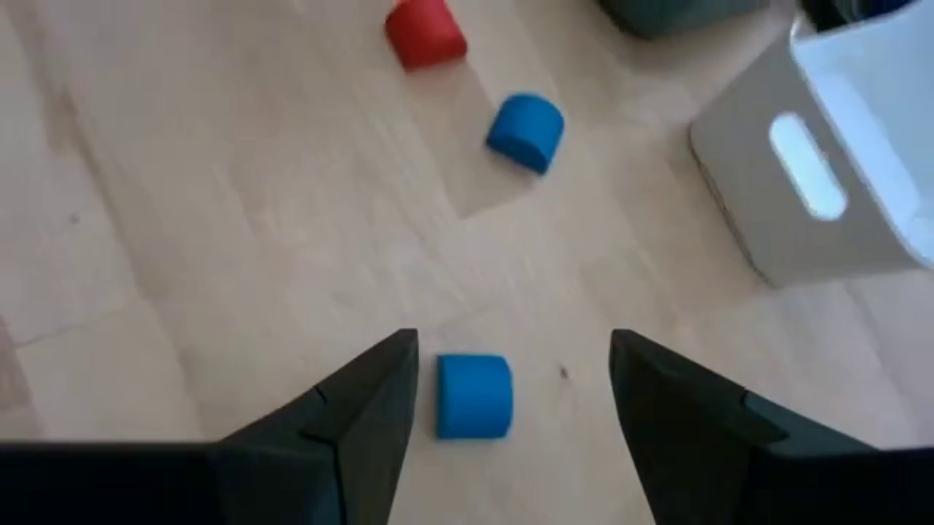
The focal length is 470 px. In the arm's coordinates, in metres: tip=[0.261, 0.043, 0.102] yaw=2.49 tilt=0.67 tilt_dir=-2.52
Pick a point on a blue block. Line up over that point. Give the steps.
Blue block: pixel (475, 394)
Where the gripper would land: (441, 369)
Offset right in the picture ≈ 0.014 m
Offset up in the picture ≈ -0.010 m
Picture right, in the arm's axes = (cos(yaw), sin(yaw)) = (cos(2.49), sin(2.49)) = (-0.795, 0.606)
Picture up, in the arm's axes = (-sin(yaw), cos(yaw)) = (-0.606, -0.795)
Move = offset right · picture right + offset up · picture up = 0.014 · (-0.795, 0.606) + (-0.010) · (-0.606, -0.795) = (-0.005, 0.016) m
New position = tip + move = (0.261, 0.043) + (-0.005, 0.016) = (0.256, 0.059) m
Length of the move = √((-0.005)² + 0.016²) = 0.017 m
Lined up already (within 0.02 m)? 0.017 < 0.02, so yes
